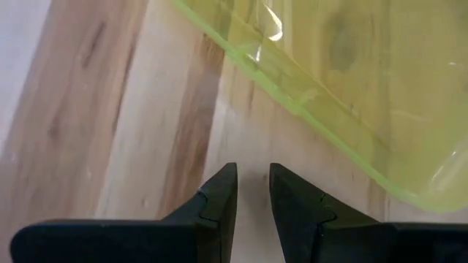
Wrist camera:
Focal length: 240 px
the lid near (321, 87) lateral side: right
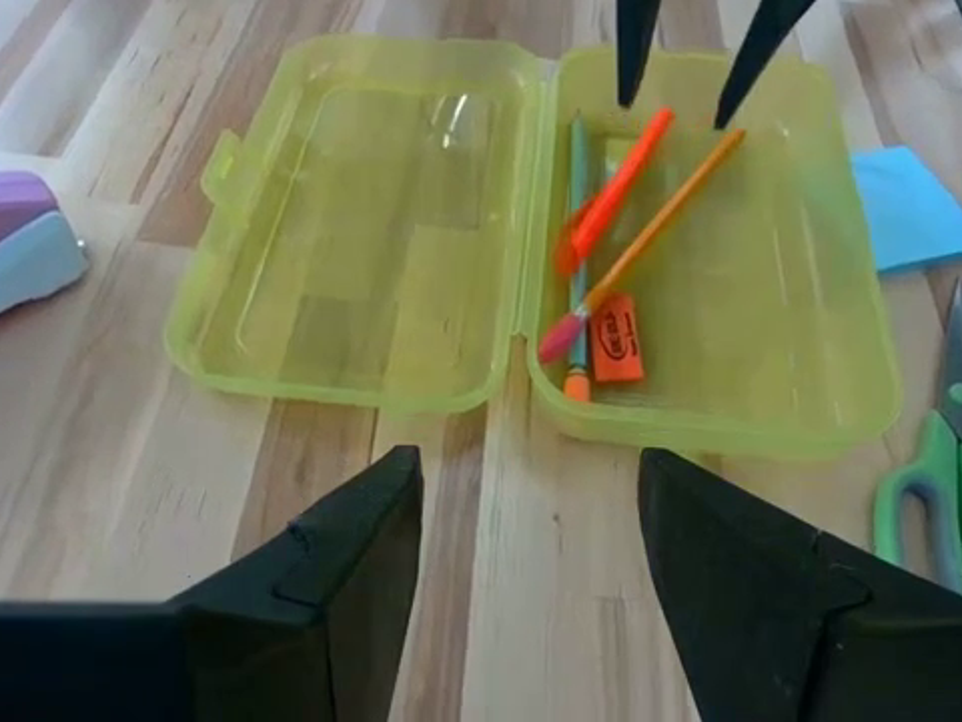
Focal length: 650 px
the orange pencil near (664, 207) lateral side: right
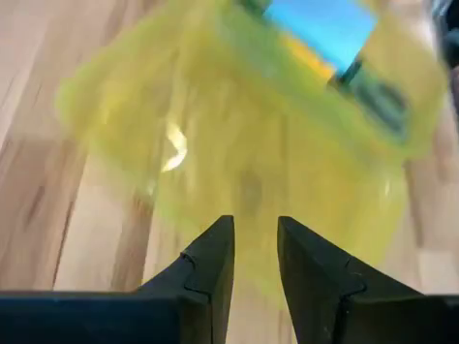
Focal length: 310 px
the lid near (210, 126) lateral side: left
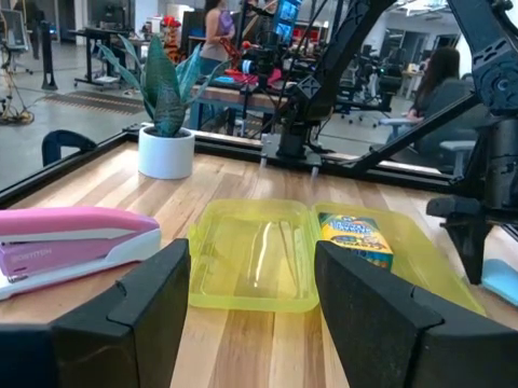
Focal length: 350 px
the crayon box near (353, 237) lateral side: right
